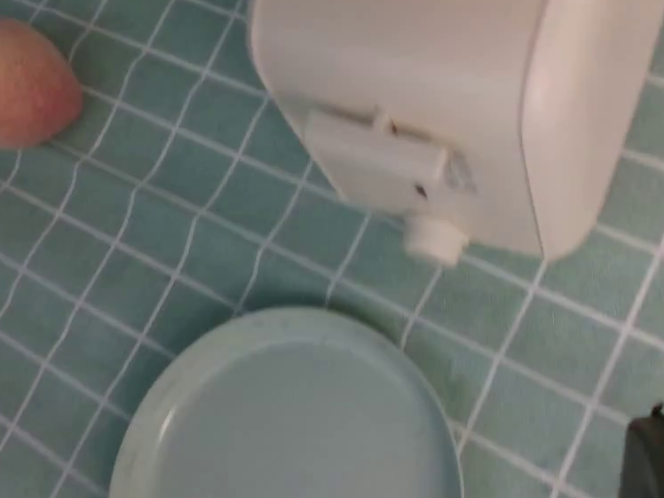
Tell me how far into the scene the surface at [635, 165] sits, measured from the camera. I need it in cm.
40.5

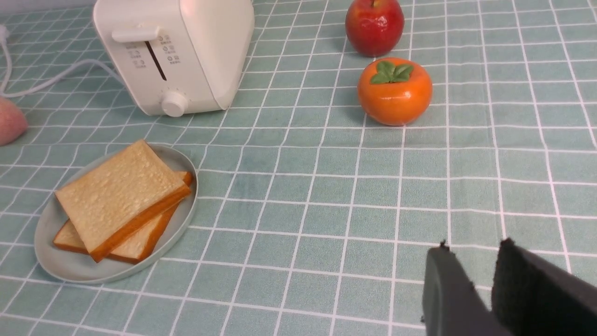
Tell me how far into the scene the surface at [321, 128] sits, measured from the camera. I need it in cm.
52.5

